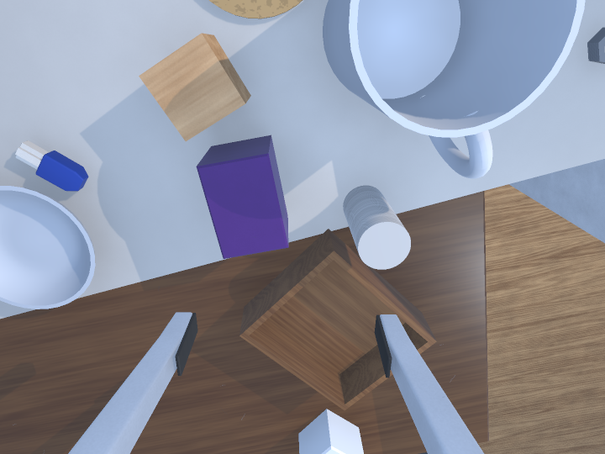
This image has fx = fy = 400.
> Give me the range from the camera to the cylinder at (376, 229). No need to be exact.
The estimated depth of the cylinder at (376, 229) from the camera is 226 millimeters.
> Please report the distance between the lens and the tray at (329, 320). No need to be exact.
Along the camera's viewing axis, the tray at (329, 320) is 326 millimeters out.
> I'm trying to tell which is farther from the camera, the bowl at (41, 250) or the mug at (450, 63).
Of the bowl at (41, 250) and the mug at (450, 63), the camera is farther from the bowl.
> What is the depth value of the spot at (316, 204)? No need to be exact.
From the viewpoint of this photo, the spot at (316, 204) is 288 millimeters away.
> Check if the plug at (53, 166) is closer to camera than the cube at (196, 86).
no
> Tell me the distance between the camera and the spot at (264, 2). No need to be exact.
In this image, the depth of the spot at (264, 2) is roughly 232 millimeters.
